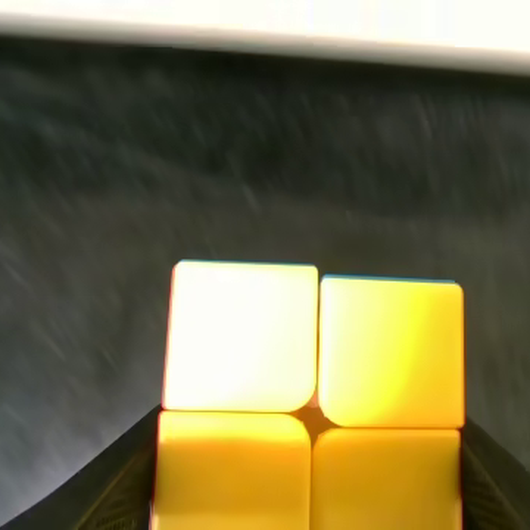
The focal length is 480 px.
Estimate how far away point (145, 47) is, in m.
0.248
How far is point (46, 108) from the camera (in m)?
0.236
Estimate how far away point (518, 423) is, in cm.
21.1
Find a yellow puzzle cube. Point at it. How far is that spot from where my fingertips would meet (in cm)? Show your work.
Where the fingertips would meet: at (312, 418), depth ≈ 9.9 cm
Yellow puzzle cube: at (233, 457), depth ≈ 8.3 cm
Ahead = object depth - fingertip depth = 8.3 - 9.9 = -1.6 cm
Right of the fingertips ≈ -1.4 cm
Down from the fingertips ≈ 0.2 cm
Total distance = sqrt(ahead^2 + right^2 + down^2) = sqrt((-1.6)^2 + (-1.4)^2 + 0.2^2) = 2.1 cm
